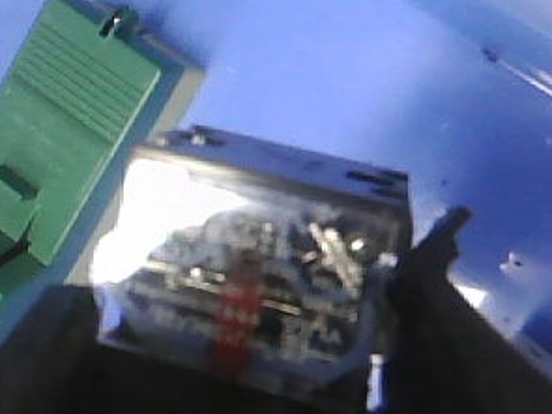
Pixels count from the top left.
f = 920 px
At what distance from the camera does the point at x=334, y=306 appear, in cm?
10.3 cm

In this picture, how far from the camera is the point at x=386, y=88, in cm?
24.8 cm

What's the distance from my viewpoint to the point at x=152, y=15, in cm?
26.5 cm

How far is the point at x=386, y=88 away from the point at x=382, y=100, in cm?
0.3 cm

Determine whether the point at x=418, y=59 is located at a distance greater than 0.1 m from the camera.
yes

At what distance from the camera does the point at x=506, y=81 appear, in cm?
23.8 cm

